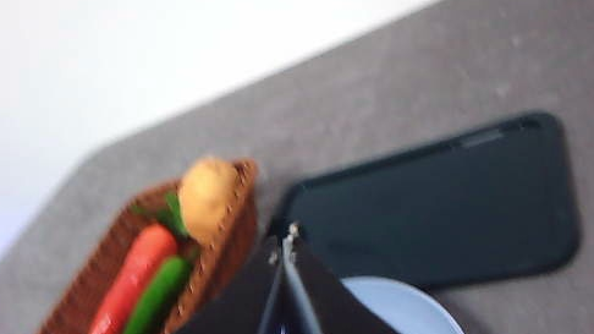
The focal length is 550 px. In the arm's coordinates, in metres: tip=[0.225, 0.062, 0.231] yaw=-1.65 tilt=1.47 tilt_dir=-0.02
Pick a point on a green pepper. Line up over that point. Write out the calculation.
Green pepper: at (155, 302)
Spot straight below the gripper: below the image
Offset right in the image ≈ -0.228 m
Offset up in the image ≈ 0.270 m
Image right, in the arm's axes = (cos(yaw), sin(yaw)) = (cos(-1.65), sin(-1.65)) = (-0.079, -0.997)
Image up, in the arm's axes = (-sin(yaw), cos(yaw)) = (0.997, -0.079)
Move = offset right × image right + offset up × image up = -0.228 × (-0.079, -0.997) + 0.270 × (0.997, -0.079) = (0.287, 0.206) m
Goal = tip + move = (0.225, 0.062) + (0.287, 0.206) = (0.512, 0.268) m
Distance to move = √(0.287² + 0.206²) = 0.353 m
Lined up already (within 0.02 m)? 0.353 ≥ 0.02, so no
